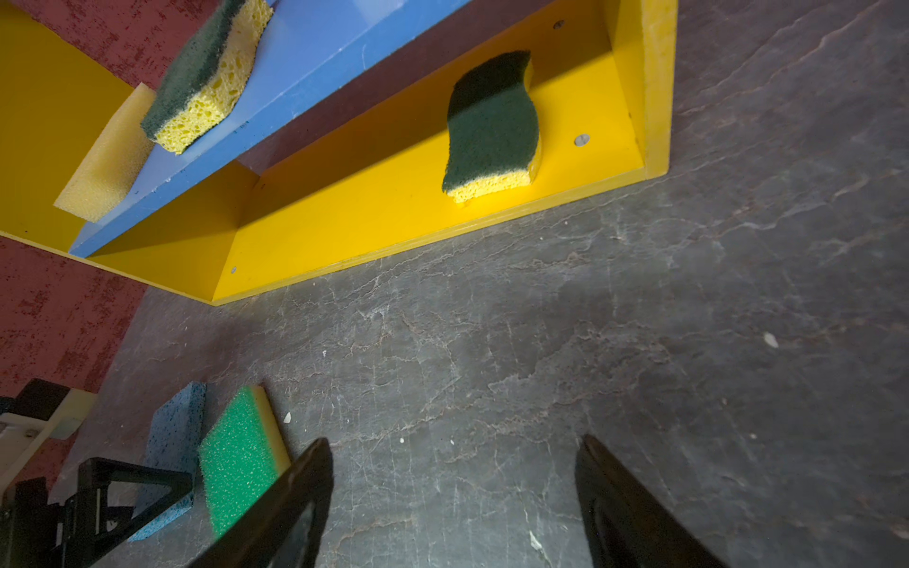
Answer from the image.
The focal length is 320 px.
**Question:** Where's the bright green sponge seen at (244,460) relative to you, gripper frame, all three ways?
[a] left: 16.4 centimeters, up: 14.7 centimeters, forward: 10.2 centimeters
[b] right: 16.4 centimeters, up: 14.7 centimeters, forward: 10.2 centimeters
[c] left: 16.4 centimeters, down: 14.7 centimeters, forward: 10.2 centimeters
[d] right: 16.4 centimeters, down: 14.7 centimeters, forward: 10.2 centimeters
**Answer:** c

**Question:** Q: lateral offset of the dark green wavy-edged foam sponge seen at (494,125) from the end effector's fingertips.
[a] right: 3.1 centimeters
[b] left: 3.1 centimeters
**Answer:** a

**Question:** From the fingertips, how far forward (along the gripper axis) is the dark green wavy-edged foam sponge seen at (494,125)?
[a] 37.6 centimeters
[b] 18.8 centimeters
[c] 150.3 centimeters
[d] 75.2 centimeters
**Answer:** b

**Question:** After going 30 centimeters forward, am I still short of the blue sponge seen at (175,434)?
[a] Yes
[b] No
**Answer:** b

